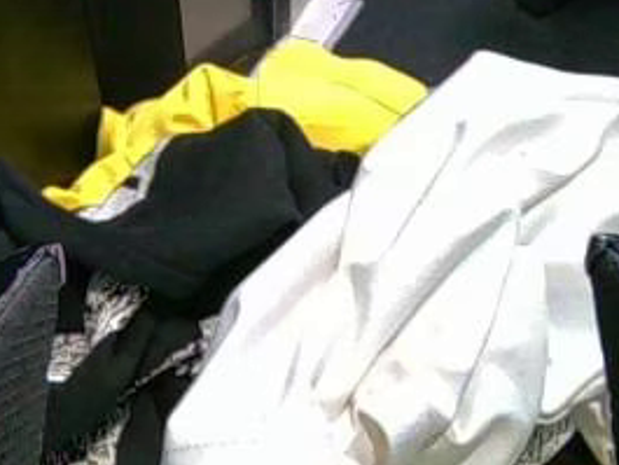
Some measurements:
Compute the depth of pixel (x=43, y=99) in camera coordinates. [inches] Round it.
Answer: Along the camera's viewing axis, pixel (x=43, y=99) is 17 inches out.
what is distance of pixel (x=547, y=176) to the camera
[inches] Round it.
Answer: The distance between the lens and pixel (x=547, y=176) is 12 inches.
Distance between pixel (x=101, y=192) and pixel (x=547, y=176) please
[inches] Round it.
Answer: Going straight from pixel (x=101, y=192) to pixel (x=547, y=176) covers 8 inches.
